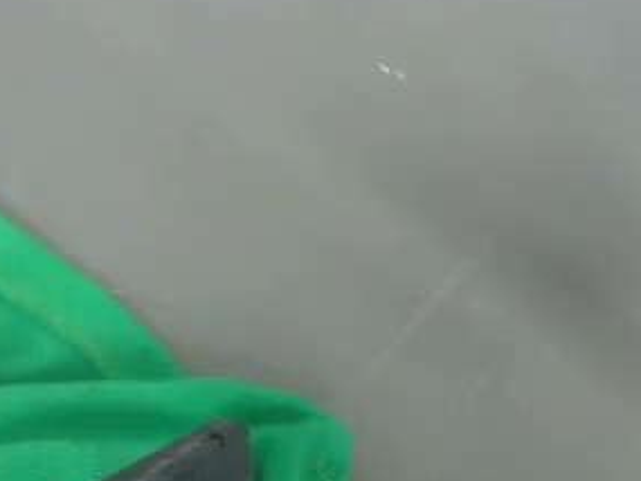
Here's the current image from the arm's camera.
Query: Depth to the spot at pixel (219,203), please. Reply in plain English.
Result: It's 27.8 centimetres away.
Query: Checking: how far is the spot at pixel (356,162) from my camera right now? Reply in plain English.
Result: Close to 28.3 centimetres.
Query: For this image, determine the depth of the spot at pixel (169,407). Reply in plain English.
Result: The depth is 23.5 centimetres.
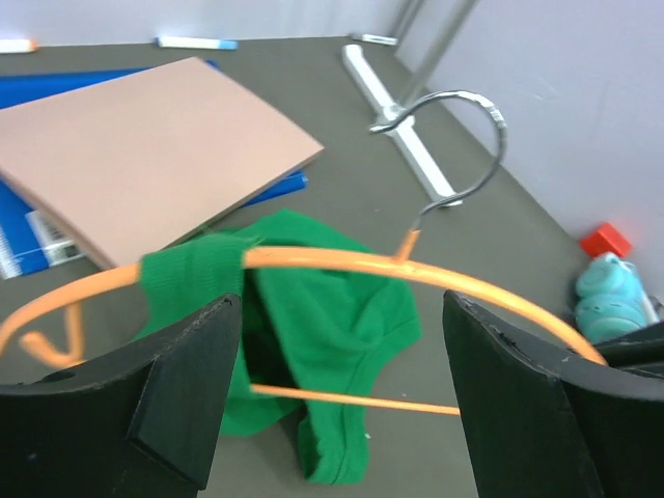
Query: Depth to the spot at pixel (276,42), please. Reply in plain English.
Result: It's 70.1 centimetres away.
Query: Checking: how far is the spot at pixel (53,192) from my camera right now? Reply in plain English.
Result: Close to 35.5 centimetres.
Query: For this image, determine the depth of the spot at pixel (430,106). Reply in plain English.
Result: The depth is 79.1 centimetres.
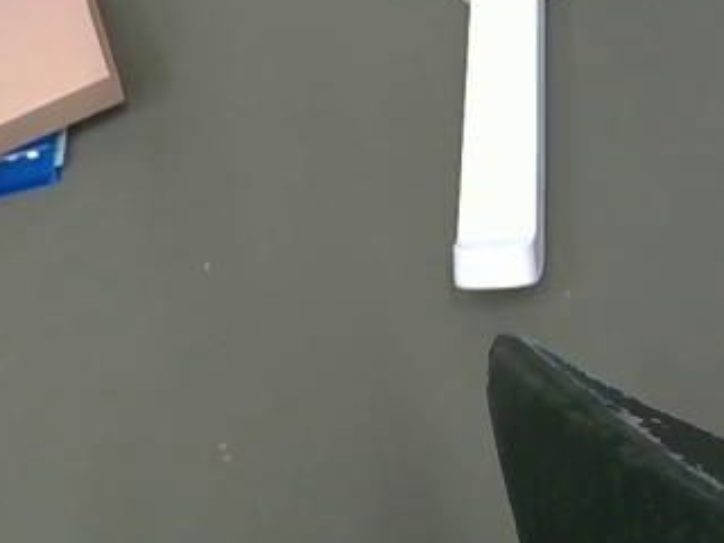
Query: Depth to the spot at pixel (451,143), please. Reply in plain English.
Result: It's 39.1 centimetres away.
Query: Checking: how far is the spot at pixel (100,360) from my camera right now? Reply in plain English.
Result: Close to 37.3 centimetres.
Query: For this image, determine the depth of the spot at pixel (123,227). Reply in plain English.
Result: The depth is 40.8 centimetres.
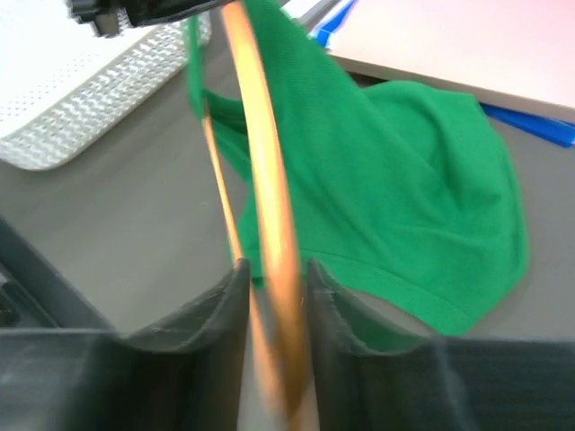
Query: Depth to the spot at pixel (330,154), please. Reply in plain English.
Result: It's 29.0 centimetres away.
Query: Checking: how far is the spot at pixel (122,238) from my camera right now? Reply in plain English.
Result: Close to 35.8 centimetres.
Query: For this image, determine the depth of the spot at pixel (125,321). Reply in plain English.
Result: The depth is 31.9 centimetres.
